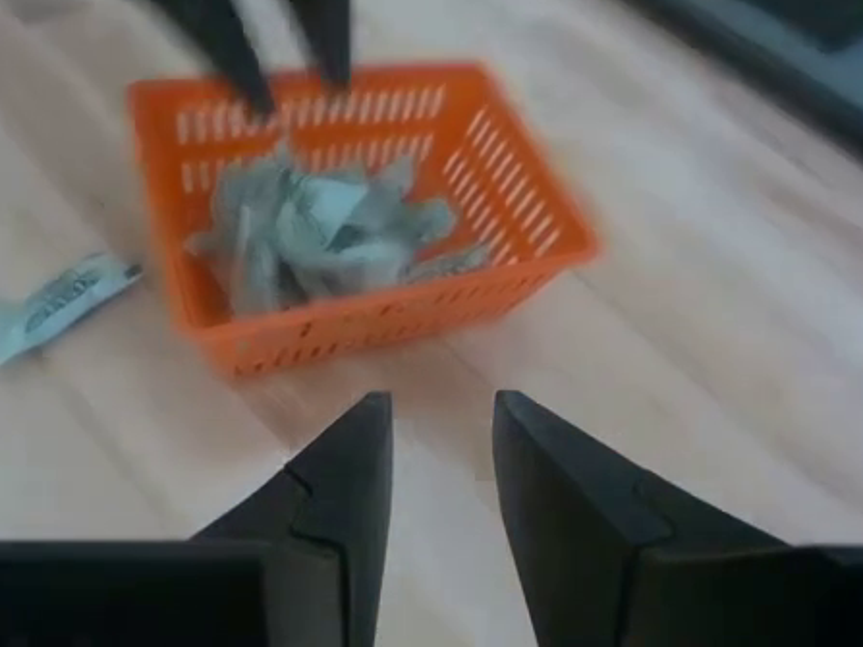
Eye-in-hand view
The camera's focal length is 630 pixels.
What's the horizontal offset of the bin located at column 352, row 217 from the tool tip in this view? Left: 23 mm
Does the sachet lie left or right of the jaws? Left
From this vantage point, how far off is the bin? 241 mm
